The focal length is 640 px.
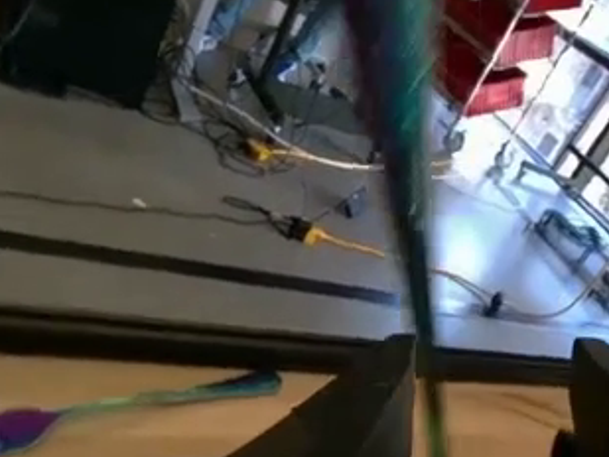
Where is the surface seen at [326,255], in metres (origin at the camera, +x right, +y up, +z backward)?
(0.078, -0.090, -2.140)

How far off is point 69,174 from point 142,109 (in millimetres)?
594

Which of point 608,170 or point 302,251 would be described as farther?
point 608,170

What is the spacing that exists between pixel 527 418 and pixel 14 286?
1.27 m

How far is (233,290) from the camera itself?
1781 millimetres

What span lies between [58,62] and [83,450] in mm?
2138

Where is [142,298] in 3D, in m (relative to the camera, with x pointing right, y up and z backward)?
(-0.378, -0.171, -1.619)

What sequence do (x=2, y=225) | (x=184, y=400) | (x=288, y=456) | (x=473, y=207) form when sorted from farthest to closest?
1. (x=473, y=207)
2. (x=2, y=225)
3. (x=184, y=400)
4. (x=288, y=456)

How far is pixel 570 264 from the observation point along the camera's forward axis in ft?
10.12

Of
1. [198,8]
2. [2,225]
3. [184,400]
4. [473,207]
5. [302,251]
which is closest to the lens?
[184,400]

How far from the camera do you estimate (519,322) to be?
2.33 m

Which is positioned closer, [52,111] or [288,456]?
[288,456]

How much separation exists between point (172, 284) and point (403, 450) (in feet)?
5.42

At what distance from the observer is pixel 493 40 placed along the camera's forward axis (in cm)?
343.0

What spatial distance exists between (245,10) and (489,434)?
2715mm

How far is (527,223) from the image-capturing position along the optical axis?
130.83 inches

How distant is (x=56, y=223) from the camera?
1728 millimetres

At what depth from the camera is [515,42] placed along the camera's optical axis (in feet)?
11.13

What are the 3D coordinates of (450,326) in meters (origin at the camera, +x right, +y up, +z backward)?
(0.491, -0.329, -2.092)

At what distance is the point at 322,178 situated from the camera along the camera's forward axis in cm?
260.6

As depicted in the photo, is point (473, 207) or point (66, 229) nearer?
point (66, 229)

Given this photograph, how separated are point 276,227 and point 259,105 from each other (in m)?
0.79

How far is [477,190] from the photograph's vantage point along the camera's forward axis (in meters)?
3.40
